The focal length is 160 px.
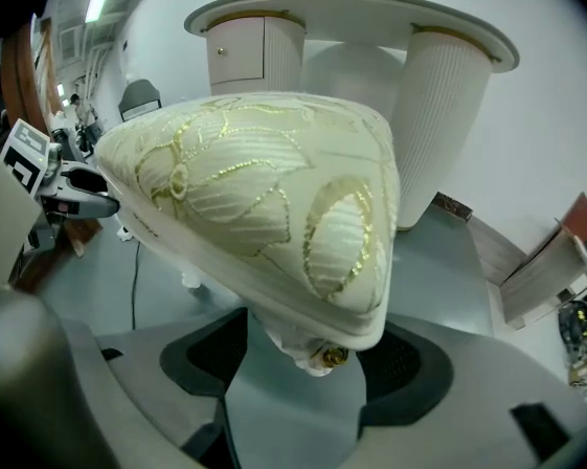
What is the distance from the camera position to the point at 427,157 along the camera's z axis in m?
0.373

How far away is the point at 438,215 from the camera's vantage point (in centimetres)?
73.0

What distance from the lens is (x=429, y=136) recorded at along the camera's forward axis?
331 mm

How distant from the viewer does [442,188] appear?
2.355ft

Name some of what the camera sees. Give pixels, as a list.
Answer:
- dressing table (348,13)

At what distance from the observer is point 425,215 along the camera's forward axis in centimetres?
71.4
